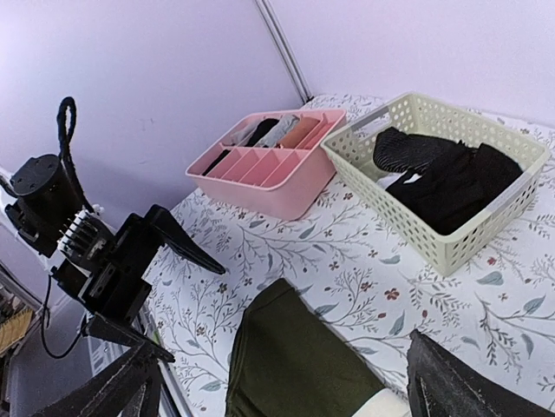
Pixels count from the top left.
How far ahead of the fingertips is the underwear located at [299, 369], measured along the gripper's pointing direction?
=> 4.9 in
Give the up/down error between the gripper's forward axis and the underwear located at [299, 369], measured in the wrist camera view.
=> down 7.8 in
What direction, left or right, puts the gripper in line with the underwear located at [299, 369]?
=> right
